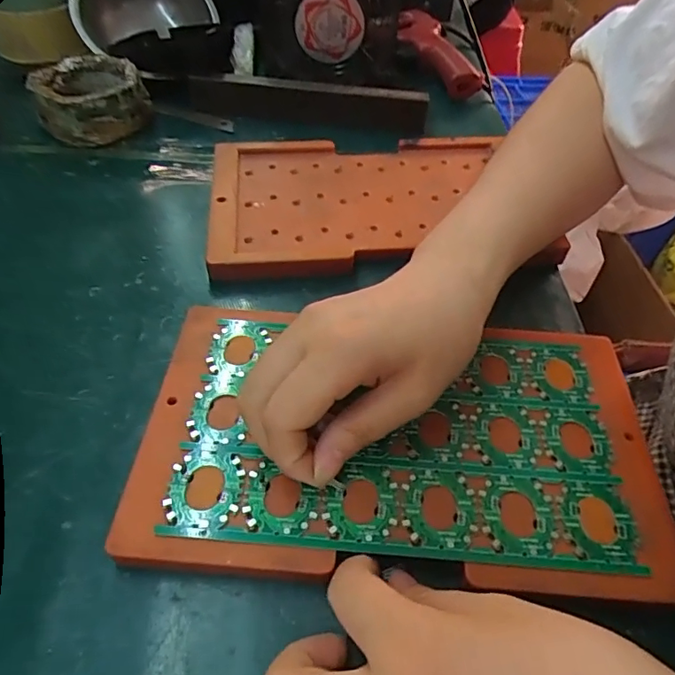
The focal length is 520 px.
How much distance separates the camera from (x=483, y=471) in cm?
23.9

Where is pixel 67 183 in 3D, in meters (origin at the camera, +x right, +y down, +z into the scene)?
(-0.204, -0.116, 0.393)

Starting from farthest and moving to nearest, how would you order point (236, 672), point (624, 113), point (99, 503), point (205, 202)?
point (205, 202) → point (624, 113) → point (99, 503) → point (236, 672)

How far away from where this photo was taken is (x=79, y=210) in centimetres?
37.4

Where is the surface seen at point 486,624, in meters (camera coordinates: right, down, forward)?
(0.045, 0.087, 0.158)

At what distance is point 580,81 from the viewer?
0.307 meters

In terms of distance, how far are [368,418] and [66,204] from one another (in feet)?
0.980

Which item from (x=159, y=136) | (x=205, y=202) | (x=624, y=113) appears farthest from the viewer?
(x=159, y=136)

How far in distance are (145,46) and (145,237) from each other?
0.743 ft

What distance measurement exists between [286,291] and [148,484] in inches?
5.96

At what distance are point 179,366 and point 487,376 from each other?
16.2cm

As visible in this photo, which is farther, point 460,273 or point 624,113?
point 624,113

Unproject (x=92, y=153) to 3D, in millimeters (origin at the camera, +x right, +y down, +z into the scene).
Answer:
(-194, -146, 413)

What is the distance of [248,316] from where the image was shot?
295 millimetres

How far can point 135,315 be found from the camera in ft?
1.026

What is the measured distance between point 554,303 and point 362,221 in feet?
0.454

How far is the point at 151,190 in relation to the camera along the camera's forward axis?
0.386 metres

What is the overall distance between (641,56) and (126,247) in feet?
1.062

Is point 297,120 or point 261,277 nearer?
point 261,277

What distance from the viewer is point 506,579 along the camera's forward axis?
20.9 centimetres

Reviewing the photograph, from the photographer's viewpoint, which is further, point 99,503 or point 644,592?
point 99,503

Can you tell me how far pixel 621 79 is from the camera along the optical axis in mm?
284

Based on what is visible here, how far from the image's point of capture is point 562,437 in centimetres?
25.2
